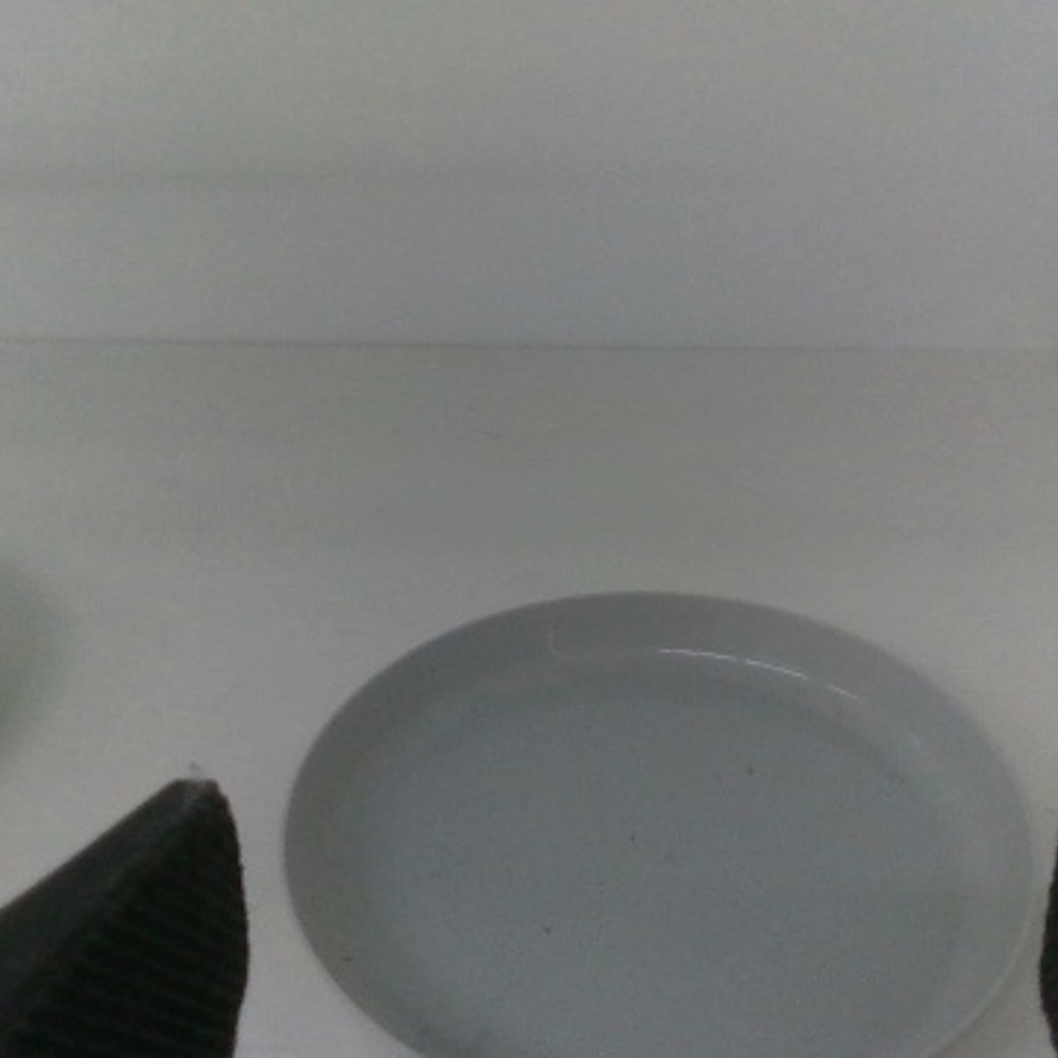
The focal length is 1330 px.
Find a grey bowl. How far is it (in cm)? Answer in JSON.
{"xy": [659, 824], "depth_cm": 35.5}
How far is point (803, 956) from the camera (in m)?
0.318
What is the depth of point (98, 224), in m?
0.614
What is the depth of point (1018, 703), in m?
0.411
